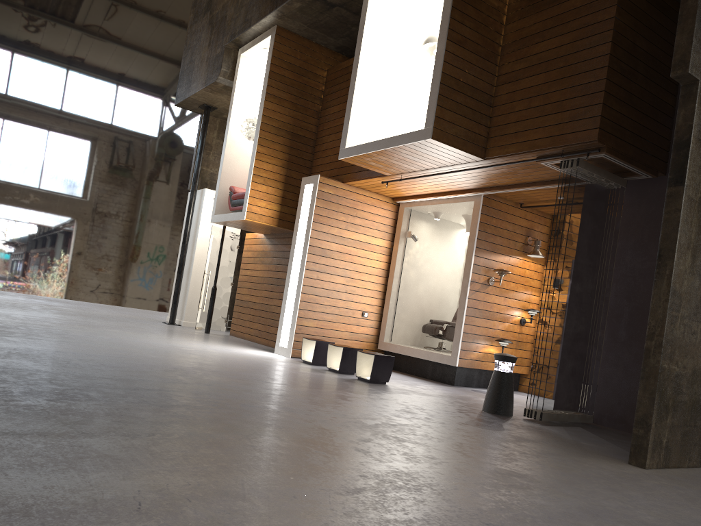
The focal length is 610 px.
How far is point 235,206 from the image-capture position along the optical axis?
11516mm

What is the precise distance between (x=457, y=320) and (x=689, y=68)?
17.0 feet

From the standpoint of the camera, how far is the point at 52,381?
468cm

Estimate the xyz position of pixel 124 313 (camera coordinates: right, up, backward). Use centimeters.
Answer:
(-573, -51, -1540)

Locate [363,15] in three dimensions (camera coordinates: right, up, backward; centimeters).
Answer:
(19, 404, -883)

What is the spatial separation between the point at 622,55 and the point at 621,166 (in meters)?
1.19

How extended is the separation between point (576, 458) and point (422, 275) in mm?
6621

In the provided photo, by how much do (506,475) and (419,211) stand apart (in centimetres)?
773

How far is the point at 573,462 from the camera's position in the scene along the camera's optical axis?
469cm

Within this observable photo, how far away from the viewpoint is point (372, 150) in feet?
26.7

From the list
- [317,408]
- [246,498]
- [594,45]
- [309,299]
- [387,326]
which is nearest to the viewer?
[246,498]

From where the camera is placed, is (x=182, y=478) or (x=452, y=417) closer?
(x=182, y=478)

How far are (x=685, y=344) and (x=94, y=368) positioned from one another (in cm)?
523

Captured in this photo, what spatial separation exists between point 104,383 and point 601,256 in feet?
18.3

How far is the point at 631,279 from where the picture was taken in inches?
289

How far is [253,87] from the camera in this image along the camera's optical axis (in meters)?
12.2

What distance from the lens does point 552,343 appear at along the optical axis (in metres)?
6.75

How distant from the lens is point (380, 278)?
10952 mm

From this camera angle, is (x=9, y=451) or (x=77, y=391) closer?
(x=9, y=451)

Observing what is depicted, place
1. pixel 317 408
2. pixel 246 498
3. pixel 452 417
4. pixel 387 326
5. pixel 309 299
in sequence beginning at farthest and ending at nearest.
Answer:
pixel 387 326 → pixel 309 299 → pixel 452 417 → pixel 317 408 → pixel 246 498

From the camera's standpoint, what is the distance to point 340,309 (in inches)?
414

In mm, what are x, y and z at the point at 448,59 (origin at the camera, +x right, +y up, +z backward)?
(1178, 2798, -7271)

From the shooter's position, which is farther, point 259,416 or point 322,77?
point 322,77
